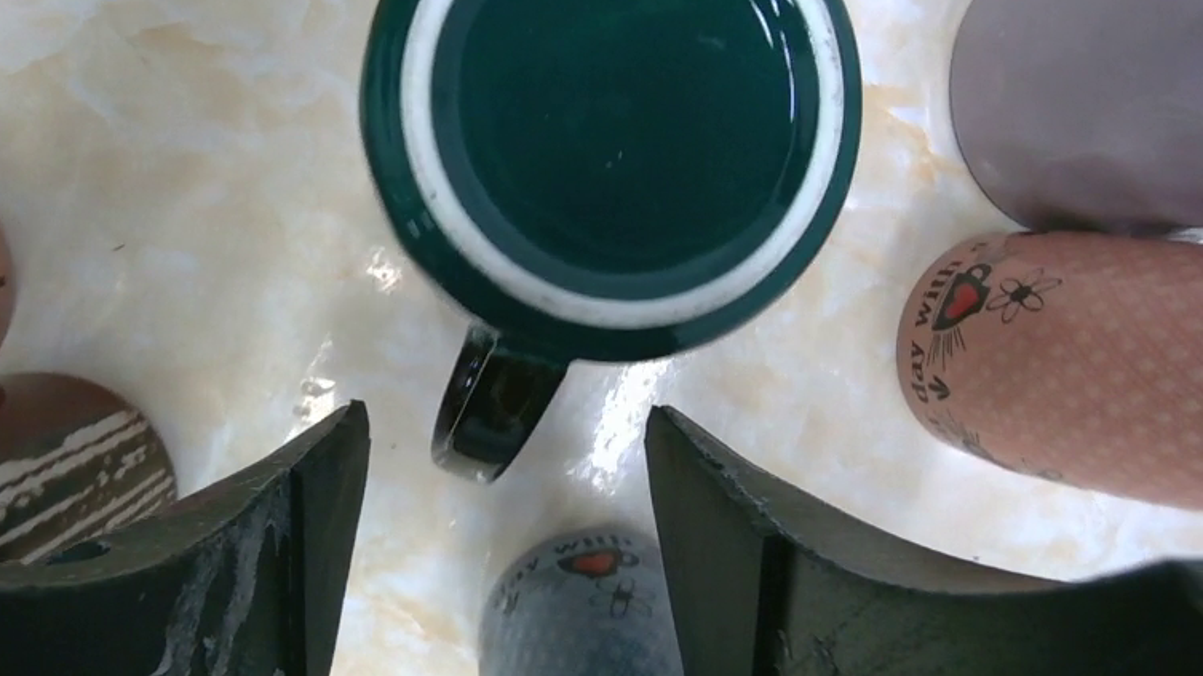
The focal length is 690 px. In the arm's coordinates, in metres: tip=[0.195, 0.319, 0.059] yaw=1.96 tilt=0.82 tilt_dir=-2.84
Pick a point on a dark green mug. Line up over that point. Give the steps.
Dark green mug: pixel (614, 122)
Where the gripper would land: (495, 390)
Gap right in the picture ≈ 0.012 m
Gap up in the picture ≈ 0.052 m
Picture right, in the arm's axes = (cos(yaw), sin(yaw)) = (cos(1.96), sin(1.96)) = (-0.379, 0.925)
Picture up, in the arm's axes = (-sin(yaw), cos(yaw)) = (-0.925, -0.379)
Move = gap right × picture right + gap up × picture up = 0.012 × (-0.379, 0.925) + 0.052 × (-0.925, -0.379) = (-0.053, -0.009) m
Target = tip + move = (0.195, 0.319) + (-0.053, -0.009) = (0.142, 0.310) m
Distance to move = √((-0.053)² + (-0.009)²) = 0.054 m
Lined up already (within 0.02 m)? 0.054 ≥ 0.02, so no
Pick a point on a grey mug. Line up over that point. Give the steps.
Grey mug: pixel (583, 625)
Where the gripper would land: (495, 390)
Gap right in the picture ≈ 0.019 m
Gap up in the picture ≈ -0.050 m
Picture right, in the arm's axes = (cos(yaw), sin(yaw)) = (cos(1.96), sin(1.96)) = (-0.379, 0.925)
Picture up, in the arm's axes = (-sin(yaw), cos(yaw)) = (-0.925, -0.379)
Move = gap right × picture right + gap up × picture up = 0.019 × (-0.379, 0.925) + (-0.050) × (-0.925, -0.379) = (0.039, 0.037) m
Target = tip + move = (0.195, 0.319) + (0.039, 0.037) = (0.234, 0.356) m
Distance to move = √(0.039² + 0.037²) = 0.054 m
Lined up already (within 0.02 m)? 0.054 ≥ 0.02, so no
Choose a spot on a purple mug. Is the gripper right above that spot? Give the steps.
Purple mug: pixel (1087, 82)
Where the gripper would land: (495, 390)
Gap right in the picture ≈ 0.134 m
Gap up in the picture ≈ 0.077 m
Picture right, in the arm's axes = (cos(yaw), sin(yaw)) = (cos(1.96), sin(1.96)) = (-0.379, 0.925)
Picture up, in the arm's axes = (-sin(yaw), cos(yaw)) = (-0.925, -0.379)
Move = gap right × picture right + gap up × picture up = 0.134 × (-0.379, 0.925) + 0.077 × (-0.925, -0.379) = (-0.122, 0.095) m
Target = tip + move = (0.195, 0.319) + (-0.122, 0.095) = (0.073, 0.414) m
Distance to move = √((-0.122)² + 0.095²) = 0.155 m
Lined up (within 0.02 m)? 0.155 ≥ 0.02, so no
